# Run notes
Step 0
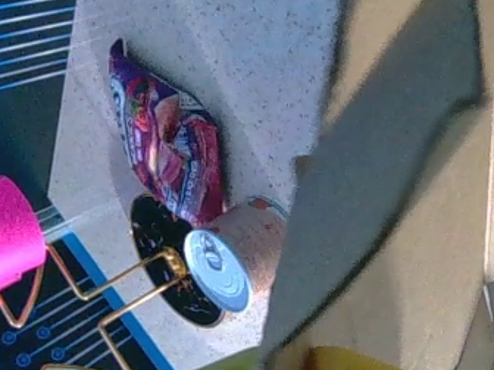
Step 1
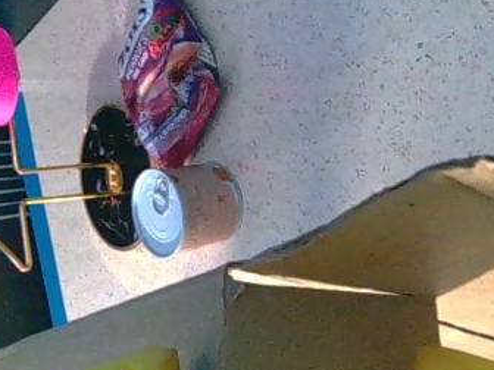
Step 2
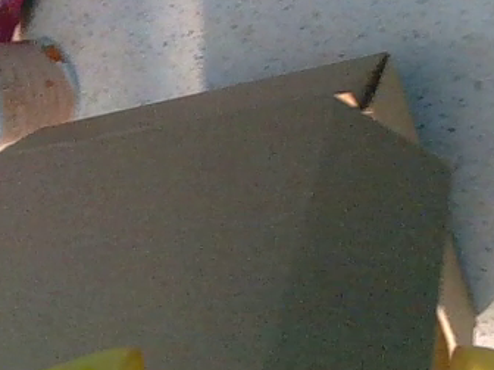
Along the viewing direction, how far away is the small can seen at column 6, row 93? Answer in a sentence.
From the viewpoint of this photo, the small can seen at column 6, row 93 is 39.0 cm away.
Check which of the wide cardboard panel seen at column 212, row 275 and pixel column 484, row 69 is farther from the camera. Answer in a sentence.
Seen from the camera, of the wide cardboard panel seen at column 212, row 275 and pixel column 484, row 69 the further one is pixel column 484, row 69.
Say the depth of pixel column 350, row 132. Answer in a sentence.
Looking through the camera, pixel column 350, row 132 is about 16.2 cm away.
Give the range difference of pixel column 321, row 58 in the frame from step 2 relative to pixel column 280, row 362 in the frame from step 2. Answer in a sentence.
How much farther pixel column 321, row 58 in the frame from step 2 is than pixel column 280, row 362 in the frame from step 2 from the camera: 15.9 cm.
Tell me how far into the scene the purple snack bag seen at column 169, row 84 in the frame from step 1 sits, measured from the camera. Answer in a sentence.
In camera coordinates, the purple snack bag seen at column 169, row 84 in the frame from step 1 has a depth of 49.5 cm.
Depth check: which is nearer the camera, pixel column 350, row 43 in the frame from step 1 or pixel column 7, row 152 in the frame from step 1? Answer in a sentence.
Of pixel column 7, row 152 in the frame from step 1 and pixel column 350, row 43 in the frame from step 1, the one nearer the lens is pixel column 350, row 43 in the frame from step 1.
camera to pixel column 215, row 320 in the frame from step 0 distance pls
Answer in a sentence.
The camera sees pixel column 215, row 320 in the frame from step 0 at a depth of 58.5 cm.
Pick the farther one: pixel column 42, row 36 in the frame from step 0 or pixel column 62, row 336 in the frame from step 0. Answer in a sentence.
Of the two, pixel column 42, row 36 in the frame from step 0 and pixel column 62, row 336 in the frame from step 0, the farther is pixel column 62, row 336 in the frame from step 0.
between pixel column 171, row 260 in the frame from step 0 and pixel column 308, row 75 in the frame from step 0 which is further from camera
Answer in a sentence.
Depth comparison of pixel column 171, row 260 in the frame from step 0 and pixel column 308, row 75 in the frame from step 0: the farther is pixel column 171, row 260 in the frame from step 0.
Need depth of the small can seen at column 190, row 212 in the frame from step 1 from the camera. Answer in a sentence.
Looking through the camera, the small can seen at column 190, row 212 in the frame from step 1 is about 46.4 cm away.
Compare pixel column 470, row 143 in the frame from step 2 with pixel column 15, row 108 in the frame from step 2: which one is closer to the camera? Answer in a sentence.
Comparing how far pixel column 470, row 143 in the frame from step 2 and pixel column 15, row 108 in the frame from step 2 are from the camera, the nearer is pixel column 470, row 143 in the frame from step 2.
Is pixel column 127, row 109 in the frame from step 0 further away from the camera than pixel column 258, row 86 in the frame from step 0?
Yes.
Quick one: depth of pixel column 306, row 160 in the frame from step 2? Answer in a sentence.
The distance from the camera to pixel column 306, row 160 in the frame from step 2 is 15.6 cm.
